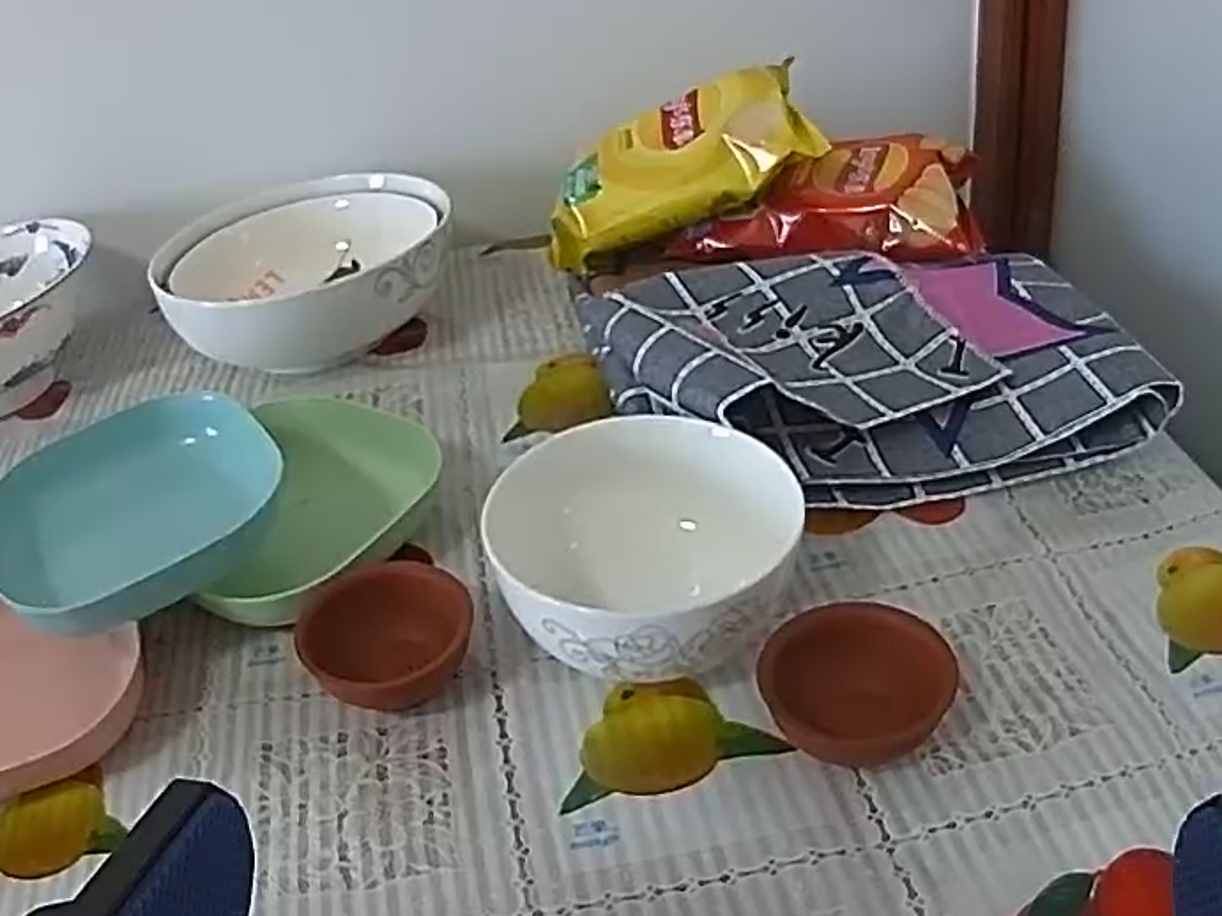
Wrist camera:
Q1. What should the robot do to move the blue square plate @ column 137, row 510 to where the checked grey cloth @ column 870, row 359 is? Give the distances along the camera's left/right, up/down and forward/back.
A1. 34.7cm right, 7.6cm up, 10.1cm forward.

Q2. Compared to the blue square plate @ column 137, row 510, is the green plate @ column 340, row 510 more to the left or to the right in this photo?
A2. Right.

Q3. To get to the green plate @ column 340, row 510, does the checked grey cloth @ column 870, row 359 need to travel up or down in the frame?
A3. Down.

